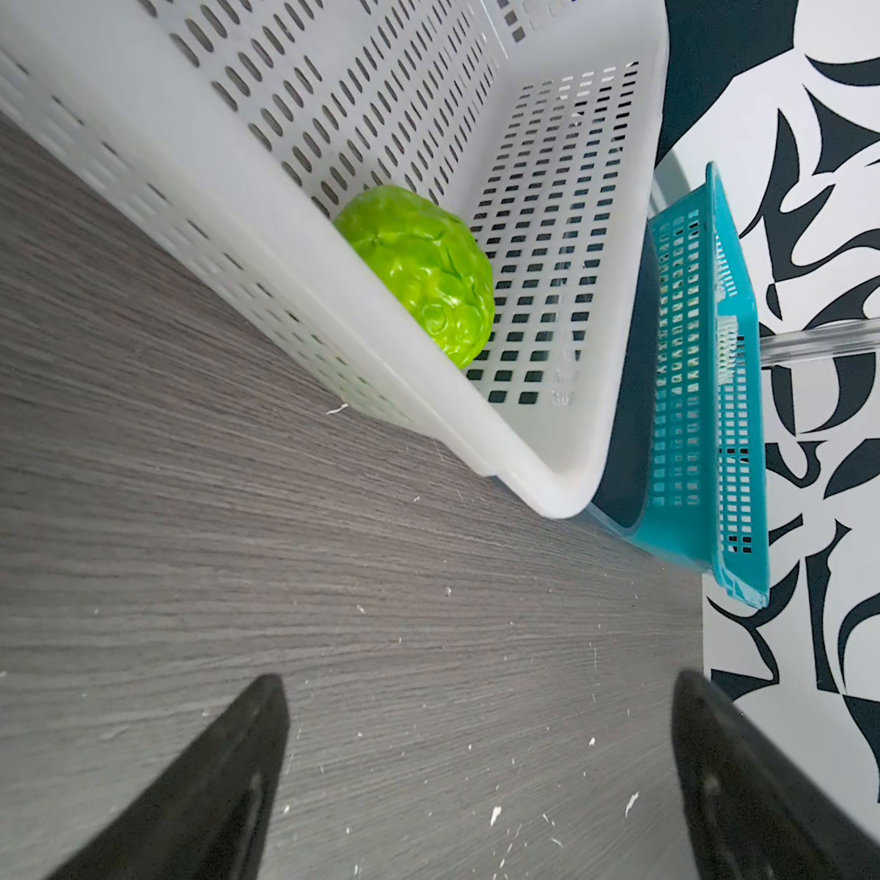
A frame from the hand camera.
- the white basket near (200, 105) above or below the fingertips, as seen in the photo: above
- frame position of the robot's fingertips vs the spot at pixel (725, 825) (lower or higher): higher
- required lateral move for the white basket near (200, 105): left
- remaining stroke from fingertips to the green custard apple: 115 mm
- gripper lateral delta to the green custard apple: left 20 mm
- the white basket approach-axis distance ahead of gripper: 24 mm
